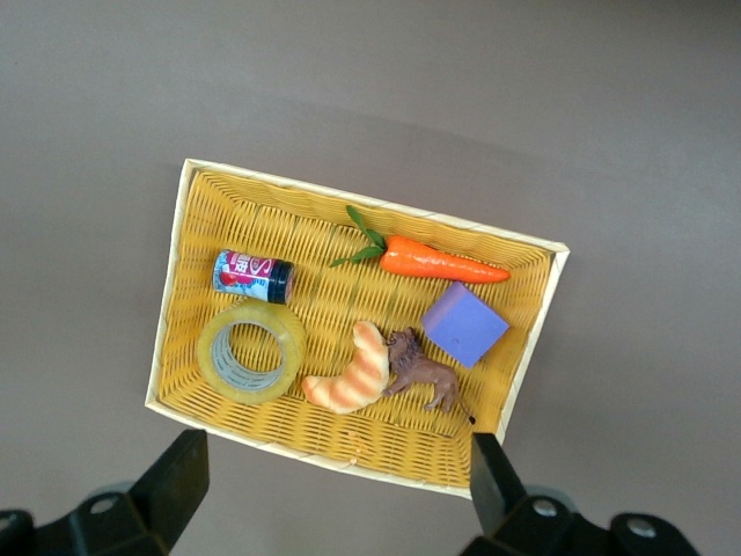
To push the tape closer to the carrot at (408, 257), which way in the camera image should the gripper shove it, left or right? Right
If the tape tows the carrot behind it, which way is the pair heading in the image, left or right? Left
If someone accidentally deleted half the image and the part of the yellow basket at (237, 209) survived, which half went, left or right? Right
